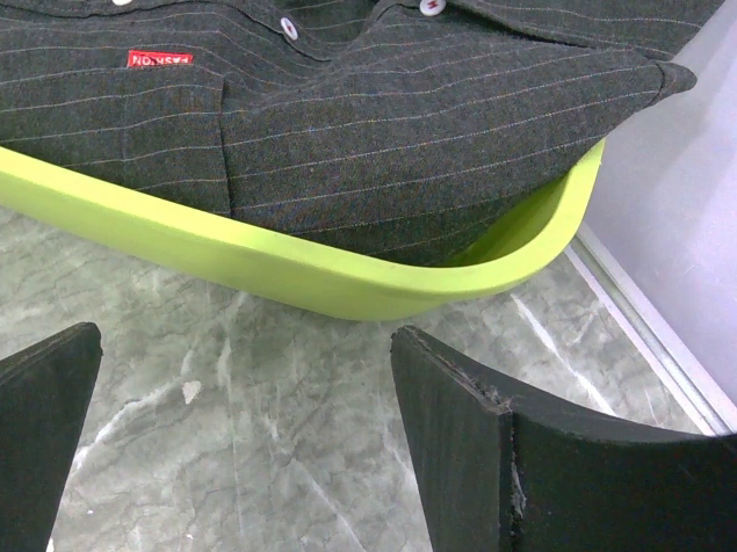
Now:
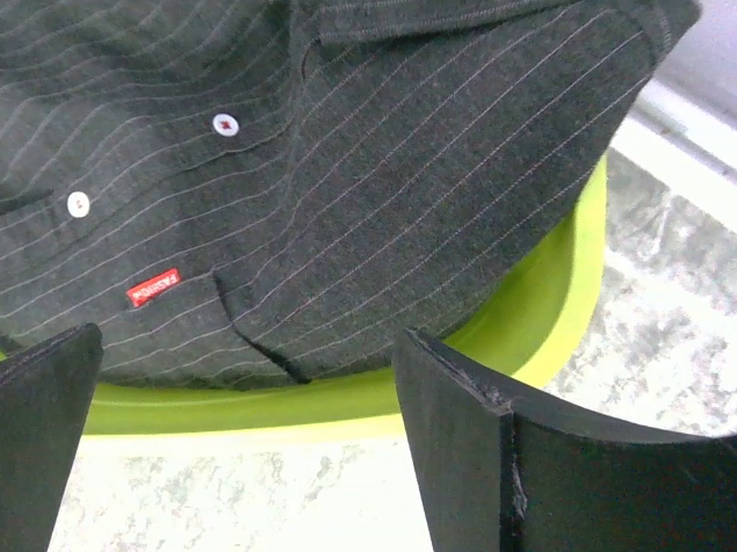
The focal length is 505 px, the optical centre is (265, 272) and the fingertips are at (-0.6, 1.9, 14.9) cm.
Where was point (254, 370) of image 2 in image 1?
[195, 198]
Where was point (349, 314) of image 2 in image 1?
[339, 162]
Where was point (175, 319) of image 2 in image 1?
[163, 89]
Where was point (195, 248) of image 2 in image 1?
[219, 57]
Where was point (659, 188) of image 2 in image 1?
[591, 296]
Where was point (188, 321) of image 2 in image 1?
[176, 94]
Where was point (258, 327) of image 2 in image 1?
[244, 128]
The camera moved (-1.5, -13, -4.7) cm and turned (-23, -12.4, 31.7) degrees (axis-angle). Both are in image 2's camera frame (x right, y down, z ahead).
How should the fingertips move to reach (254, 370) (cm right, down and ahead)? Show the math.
Match in image 1: (195, 198)
Lens distortion: small
Without the rotation = (195, 198) rotated by (23, 12.4, -31.7) degrees = (207, 5)
Shift in y = 5 − 370 = -365 px
Pixels from centre = 5 − 272 = -267 px
Depth = (focal length × move down − pixels from centre × move ahead) / shift = (505 × (-13) − (-267) × (-4.7)) / (-365) = (-6565 − 1254.9) / (-365) = -7819.9 / (-365) = 21.4 cm
Right of the camera = (x − centre x) × depth / focal length = (254 − 265) × 21.4 / 505 = -0.5 cm
Down from the camera = (y − centre y) × depth / focal length = (370 − 272) × 21.4 / 505 = 4.2 cm
From the fingertips = (right, down, depth) − fingertips = (-0.5, 4.2, 21.4) − (-0.6, 1.9, 14.9) = (0.1, 2.3, 6.5) cm
Is that point where the fingertips would close? no
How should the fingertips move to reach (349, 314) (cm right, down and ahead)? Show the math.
Match in image 1: (339, 162)
Lens distortion: small
Without the rotation = (339, 162) rotated by (23, 12.4, -31.7) degrees = (325, -153)
Shift in y = -153 − 314 = -467 px
Pixels from centre = -153 − 272 = -425 px
Depth = (focal length × move down − pixels from centre × move ahead) / shift = (505 × (-13) − (-425) × (-4.7)) / (-467) = (-6565 − 1997.5) / (-467) = -8562.5 / (-467) = 18.3 cm
Right of the camera = (x − centre x) × depth / focal length = (349 − 265) × 18.3 / 505 = 3.0 cm
Down from the camera = (y − centre y) × depth / focal length = (314 − 272) × 18.3 / 505 = 1.5 cm
From the fingertips = (right, down, depth) − fingertips = (3.0, 1.5, 18.3) − (-0.6, 1.9, 14.9) = (3.6, -0.4, 3.4) cm
Is that point where the fingertips would close? no
